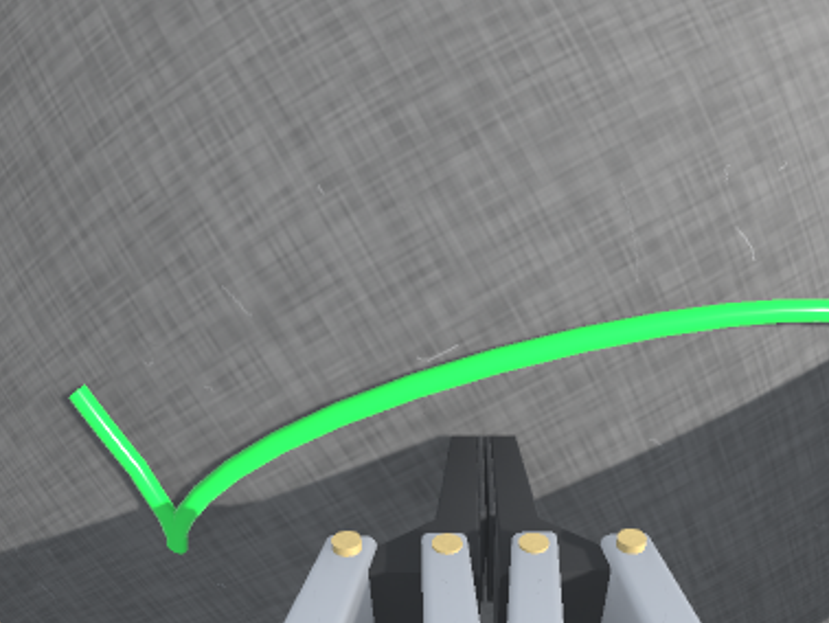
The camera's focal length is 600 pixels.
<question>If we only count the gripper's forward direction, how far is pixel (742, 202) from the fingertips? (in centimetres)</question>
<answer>0.6</answer>
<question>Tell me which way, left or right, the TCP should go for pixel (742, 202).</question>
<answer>right</answer>
